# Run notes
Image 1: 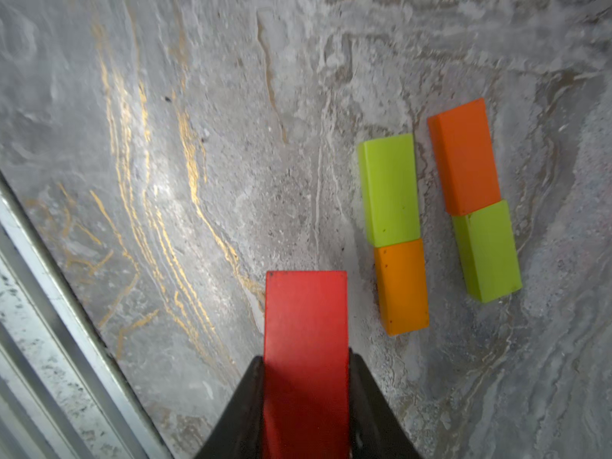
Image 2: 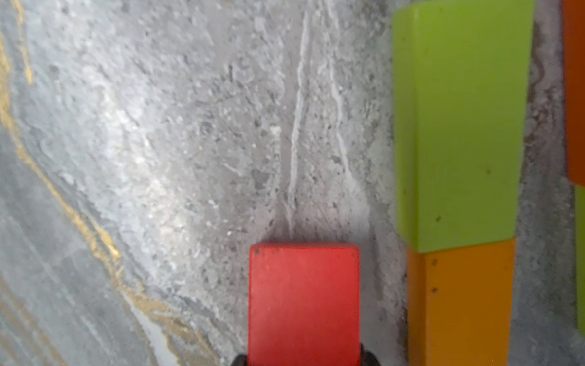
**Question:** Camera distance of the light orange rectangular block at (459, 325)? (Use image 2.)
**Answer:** About 3.9 inches.

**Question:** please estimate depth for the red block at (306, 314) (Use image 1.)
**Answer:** About 3.1 inches.

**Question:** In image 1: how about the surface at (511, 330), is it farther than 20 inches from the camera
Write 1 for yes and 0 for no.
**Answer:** 0

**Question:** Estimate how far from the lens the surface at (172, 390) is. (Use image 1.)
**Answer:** About 6.8 inches.

